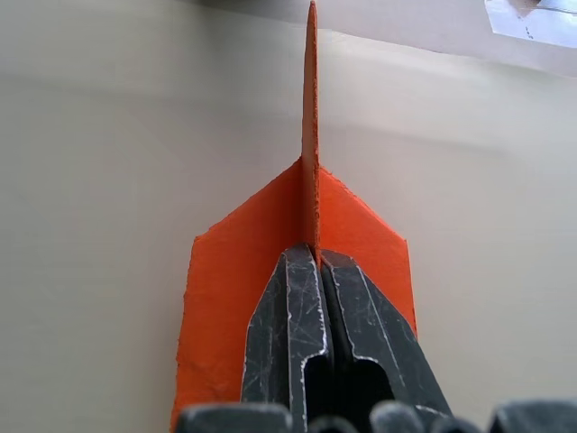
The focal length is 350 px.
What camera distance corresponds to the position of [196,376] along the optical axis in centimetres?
9.0

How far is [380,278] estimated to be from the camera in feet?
0.377

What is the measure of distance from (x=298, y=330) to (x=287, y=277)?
0.014 metres

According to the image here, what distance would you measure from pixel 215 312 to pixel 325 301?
43 mm

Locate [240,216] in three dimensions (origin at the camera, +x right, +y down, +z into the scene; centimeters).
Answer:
(-1.6, 0.1, 11.4)

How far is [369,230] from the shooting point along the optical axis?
0.391 feet

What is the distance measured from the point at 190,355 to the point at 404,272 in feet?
0.233

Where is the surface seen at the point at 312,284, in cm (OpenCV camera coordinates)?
(0.5, 1.4, 6.9)

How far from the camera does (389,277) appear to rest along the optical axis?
11.6cm

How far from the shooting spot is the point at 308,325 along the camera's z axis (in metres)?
0.061

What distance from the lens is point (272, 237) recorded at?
11.0cm

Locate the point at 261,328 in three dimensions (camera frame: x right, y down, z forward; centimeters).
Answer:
(-0.5, 2.1, 6.3)

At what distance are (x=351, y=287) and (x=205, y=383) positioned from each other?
0.155 ft

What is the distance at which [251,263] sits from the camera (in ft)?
0.353

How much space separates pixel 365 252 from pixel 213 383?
6.1 centimetres

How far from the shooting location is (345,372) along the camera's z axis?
2.30 inches

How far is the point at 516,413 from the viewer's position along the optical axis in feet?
0.142
